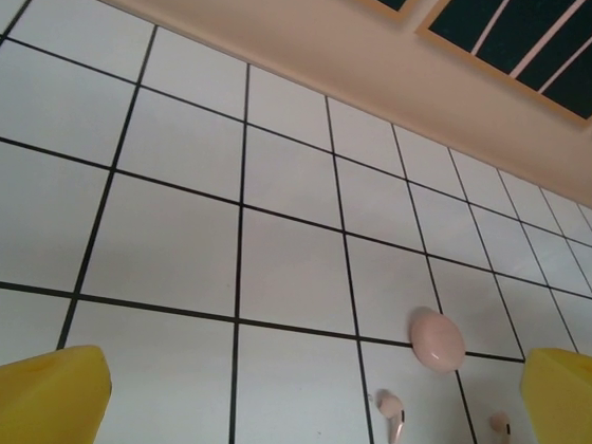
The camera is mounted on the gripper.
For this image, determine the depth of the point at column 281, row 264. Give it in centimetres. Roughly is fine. 33 cm.
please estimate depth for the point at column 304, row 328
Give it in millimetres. 309 mm.
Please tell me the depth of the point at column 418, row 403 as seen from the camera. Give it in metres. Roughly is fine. 0.32 m.
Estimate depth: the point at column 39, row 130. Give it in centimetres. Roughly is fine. 30 cm.
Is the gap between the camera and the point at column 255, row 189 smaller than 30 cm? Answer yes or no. No.
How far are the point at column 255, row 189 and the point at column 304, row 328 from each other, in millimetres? 126 mm.
